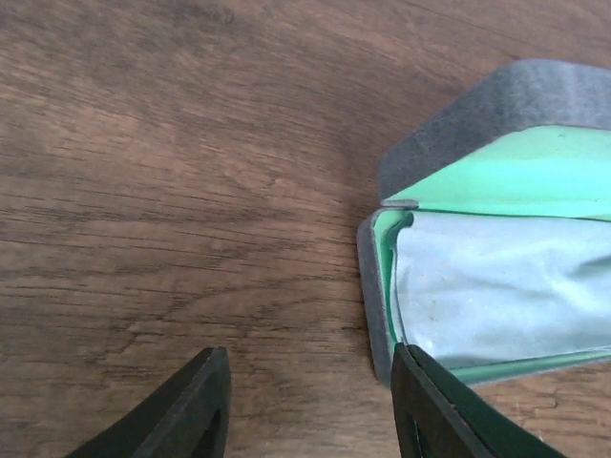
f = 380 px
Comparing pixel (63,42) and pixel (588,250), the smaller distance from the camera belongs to pixel (63,42).
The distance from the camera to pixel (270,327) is 0.130 meters.
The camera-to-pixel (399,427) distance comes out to 0.089 meters.
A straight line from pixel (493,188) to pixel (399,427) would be 0.083 meters long.
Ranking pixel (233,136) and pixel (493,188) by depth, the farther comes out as pixel (233,136).
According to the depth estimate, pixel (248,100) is 0.154 meters from the camera.
